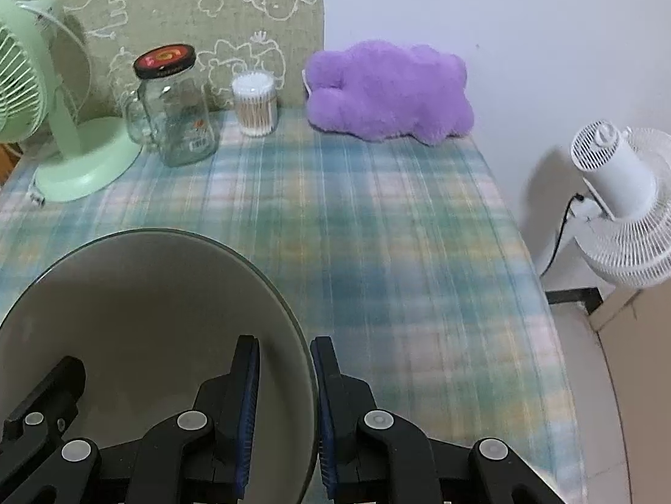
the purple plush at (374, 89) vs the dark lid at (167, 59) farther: purple plush
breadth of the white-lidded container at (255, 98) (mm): 55
